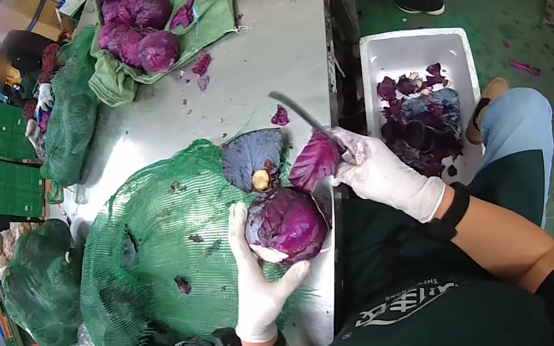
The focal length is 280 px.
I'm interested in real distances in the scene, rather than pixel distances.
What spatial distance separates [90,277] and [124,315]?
0.126m

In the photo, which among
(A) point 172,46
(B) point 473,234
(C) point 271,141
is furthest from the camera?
(A) point 172,46

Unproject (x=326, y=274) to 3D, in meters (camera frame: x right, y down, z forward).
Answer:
(0.073, 0.157, 0.406)

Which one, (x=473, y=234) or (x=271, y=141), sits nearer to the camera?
(x=473, y=234)

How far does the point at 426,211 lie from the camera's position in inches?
10.68

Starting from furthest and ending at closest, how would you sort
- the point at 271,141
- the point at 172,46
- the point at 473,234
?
1. the point at 172,46
2. the point at 271,141
3. the point at 473,234

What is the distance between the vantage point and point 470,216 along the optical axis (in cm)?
25.5

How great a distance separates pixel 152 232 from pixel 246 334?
1.178 feet

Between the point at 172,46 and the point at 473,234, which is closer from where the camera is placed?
the point at 473,234

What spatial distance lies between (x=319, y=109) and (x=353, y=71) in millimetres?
697

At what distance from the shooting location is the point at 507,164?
33.8 cm

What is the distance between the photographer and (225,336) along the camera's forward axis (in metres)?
0.347

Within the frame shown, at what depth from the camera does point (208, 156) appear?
18.74 inches

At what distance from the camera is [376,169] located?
11.53 inches

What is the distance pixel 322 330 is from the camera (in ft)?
1.312

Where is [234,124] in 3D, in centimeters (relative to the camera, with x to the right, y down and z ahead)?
(-7.8, -8.6, 49.1)

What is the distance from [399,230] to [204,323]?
0.405 meters

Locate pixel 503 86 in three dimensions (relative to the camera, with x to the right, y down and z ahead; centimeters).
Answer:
(69.5, -25.4, 61.7)

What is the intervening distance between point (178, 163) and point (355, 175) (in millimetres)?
322

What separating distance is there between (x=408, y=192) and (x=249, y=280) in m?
0.215

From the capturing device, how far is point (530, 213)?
314mm

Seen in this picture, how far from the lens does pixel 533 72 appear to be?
81.9cm
